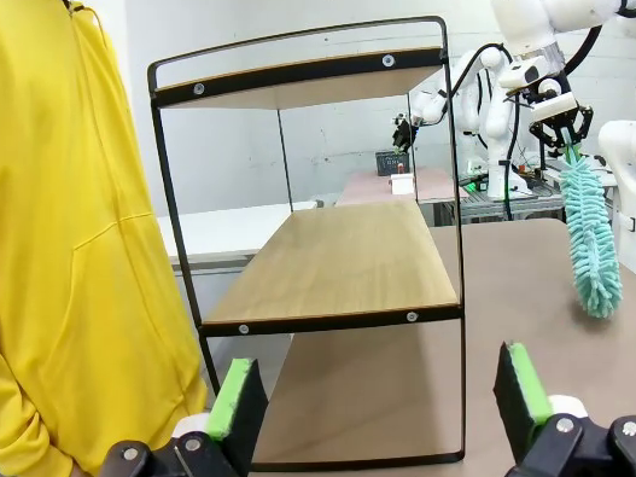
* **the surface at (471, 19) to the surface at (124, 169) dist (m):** 3.52
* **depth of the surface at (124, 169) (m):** 0.56
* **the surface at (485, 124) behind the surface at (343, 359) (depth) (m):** 1.36
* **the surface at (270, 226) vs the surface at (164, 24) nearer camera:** surface at (270, 226)
